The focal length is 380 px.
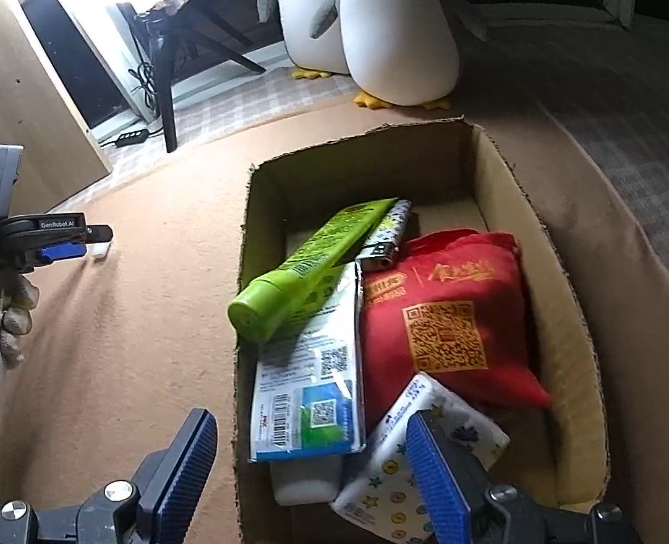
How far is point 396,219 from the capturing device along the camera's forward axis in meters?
0.25

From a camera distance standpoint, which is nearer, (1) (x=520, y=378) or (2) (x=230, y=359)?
(1) (x=520, y=378)

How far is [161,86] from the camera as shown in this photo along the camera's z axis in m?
0.41

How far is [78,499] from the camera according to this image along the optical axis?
0.22 metres

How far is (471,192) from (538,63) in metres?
0.30

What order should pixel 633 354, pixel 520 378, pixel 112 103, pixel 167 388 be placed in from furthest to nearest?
pixel 112 103, pixel 167 388, pixel 633 354, pixel 520 378

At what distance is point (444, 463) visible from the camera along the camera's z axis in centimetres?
8.2

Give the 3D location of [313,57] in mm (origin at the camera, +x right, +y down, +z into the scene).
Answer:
(-22, -275, 433)

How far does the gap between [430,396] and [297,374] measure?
0.212 feet

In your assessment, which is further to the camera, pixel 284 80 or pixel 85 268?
pixel 284 80

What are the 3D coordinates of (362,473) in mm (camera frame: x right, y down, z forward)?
(13, 86, 147)

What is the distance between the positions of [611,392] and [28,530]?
0.28 m

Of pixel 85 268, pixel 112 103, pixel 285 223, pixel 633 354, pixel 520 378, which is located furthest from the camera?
pixel 112 103

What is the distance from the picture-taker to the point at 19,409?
281 millimetres

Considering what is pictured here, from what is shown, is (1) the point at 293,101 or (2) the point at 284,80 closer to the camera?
(1) the point at 293,101

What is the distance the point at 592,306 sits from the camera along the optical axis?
21.9 cm

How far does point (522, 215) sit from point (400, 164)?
0.10m

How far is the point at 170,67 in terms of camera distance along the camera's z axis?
40.6 cm

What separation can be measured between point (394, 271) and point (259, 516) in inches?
5.88

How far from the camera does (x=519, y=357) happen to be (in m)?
0.18

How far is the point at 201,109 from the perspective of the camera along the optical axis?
503mm

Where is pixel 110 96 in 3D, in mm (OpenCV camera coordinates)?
(-370, -312, 519)

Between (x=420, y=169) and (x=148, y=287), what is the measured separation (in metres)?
0.26
